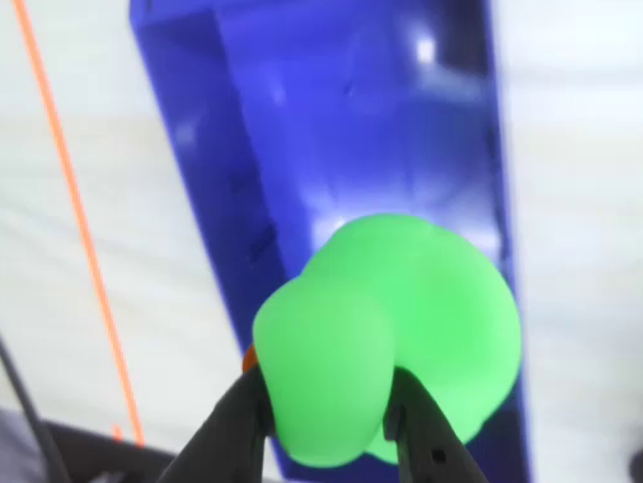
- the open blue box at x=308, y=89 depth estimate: 19.1 cm
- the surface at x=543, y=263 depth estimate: 18.8 cm
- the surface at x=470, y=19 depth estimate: 16.3 cm
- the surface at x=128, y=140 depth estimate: 23.5 cm
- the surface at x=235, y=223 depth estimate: 19.1 cm
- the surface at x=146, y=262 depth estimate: 26.2 cm
